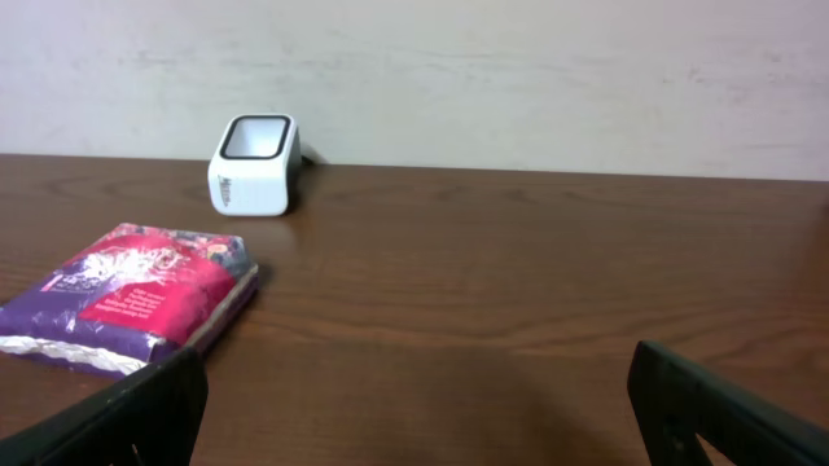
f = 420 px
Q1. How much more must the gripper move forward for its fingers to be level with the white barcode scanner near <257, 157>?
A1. about 38.4 cm

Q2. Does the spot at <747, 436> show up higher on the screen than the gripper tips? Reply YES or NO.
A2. NO

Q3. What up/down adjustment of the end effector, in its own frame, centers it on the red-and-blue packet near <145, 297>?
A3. 8.2 cm down

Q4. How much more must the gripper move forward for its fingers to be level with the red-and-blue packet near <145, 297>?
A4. about 15.9 cm

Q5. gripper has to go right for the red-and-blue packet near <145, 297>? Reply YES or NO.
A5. NO

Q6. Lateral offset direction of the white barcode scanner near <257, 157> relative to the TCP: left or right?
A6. left

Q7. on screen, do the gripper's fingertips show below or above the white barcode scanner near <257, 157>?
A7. below

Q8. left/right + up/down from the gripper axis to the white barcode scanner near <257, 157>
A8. 17.3 cm left / 4.7 cm down

